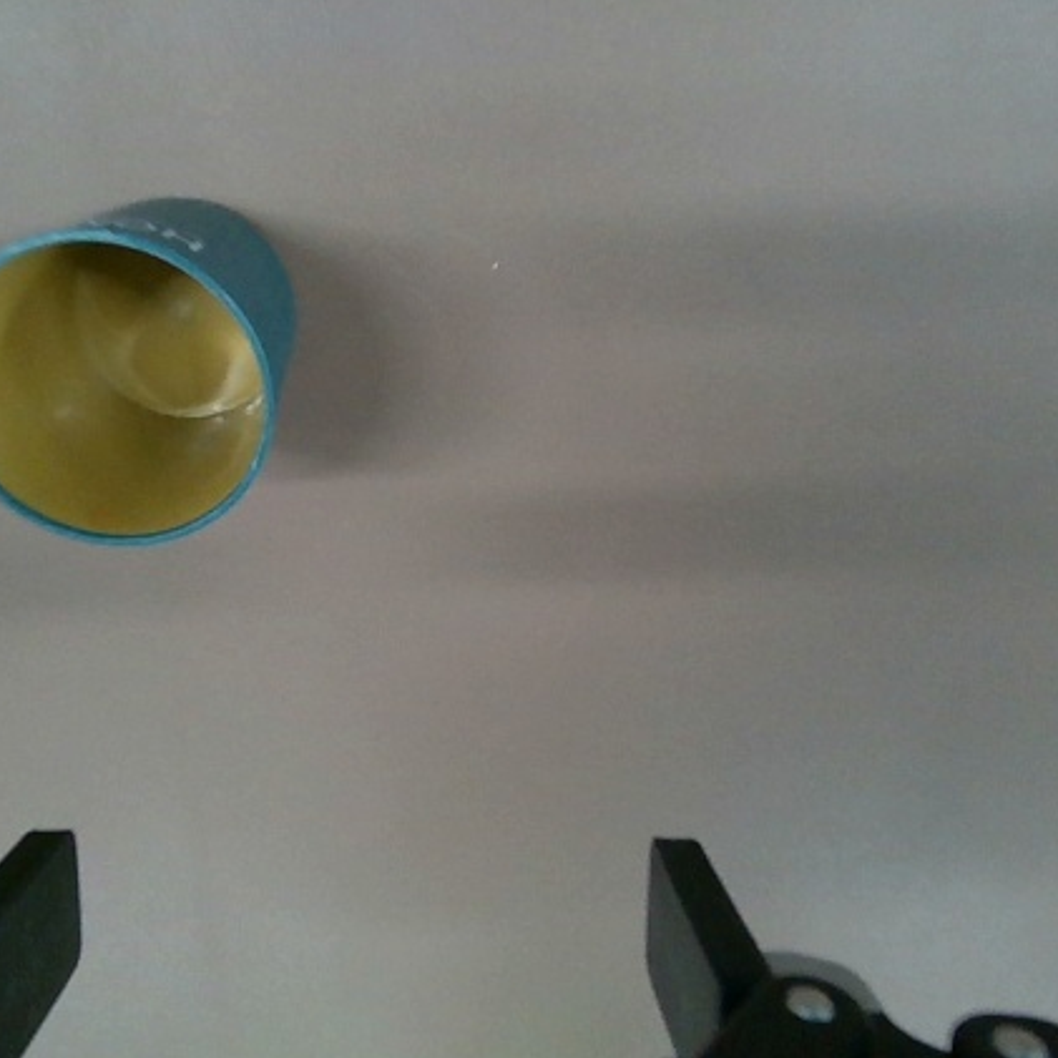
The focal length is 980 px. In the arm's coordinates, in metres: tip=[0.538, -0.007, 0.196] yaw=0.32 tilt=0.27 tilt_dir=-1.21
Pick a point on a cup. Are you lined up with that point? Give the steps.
Cup: at (119, 373)
Spot straight below the gripper: (393, 460)
Gap right in the picture ≈ -0.093 m
Gap up in the picture ≈ 0.034 m
Picture right, in the arm's axes = (cos(yaw), sin(yaw)) = (cos(0.32), sin(0.32)) = (0.949, 0.315)
Picture up, in the arm's axes = (-sin(yaw), cos(yaw)) = (-0.315, 0.949)
Move = gap right × picture right + gap up × picture up = -0.093 × (0.949, 0.315) + 0.034 × (-0.315, 0.949) = (-0.099, 0.003) m
Goal = tip + move = (0.538, -0.007) + (-0.099, 0.003) = (0.439, -0.004) m
Length of the move = √((-0.099)² + 0.003²) = 0.099 m
Lined up (within 0.02 m)? 0.099 ≥ 0.02, so no
